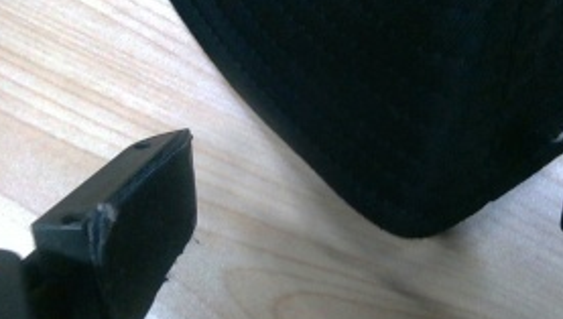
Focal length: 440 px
Q: Which of the spot at (407,275) and the spot at (61,57) is the camera farther from? Use a full sentence.
A: When the spot at (407,275) and the spot at (61,57) are compared by camera distance, the farther is the spot at (61,57).
Q: The spot at (259,19) — depth? Report lengths in centimeters. Roughly is fine. Use a full sentence.
A: Seen from the camera, the spot at (259,19) lies at a depth of 13cm.
Q: What depth does the camera see the spot at (255,112) at? Report lengths in centimeters. Roughly is fine. Use a full sentence.
A: The distance from the camera to the spot at (255,112) is 14cm.
Q: How far does the spot at (549,161) lie from the point of view of this shot? Report lengths in centimeters. Roughly is fine. Use a full sentence.
A: Seen from the camera, the spot at (549,161) lies at a depth of 12cm.
Q: Camera distance of the spot at (431,307)? Report lengths in centimeters. Roughly is fine. Tell me briefly.
A: The camera is separated from the spot at (431,307) by 12cm.
Q: How far would I have to move to get from the spot at (61,57) to the spot at (490,192) in a straight line? Report lengths in centimeters. Roughly is fine. Use a full sentence.
A: As the crow flies, the spot at (61,57) to the spot at (490,192) is 14cm.
Q: camera to the spot at (490,192) distance pls
Report lengths in centimeters. Roughly is fine. Tell me briefly.
A: The spot at (490,192) lies at roughly 12cm from the camera.
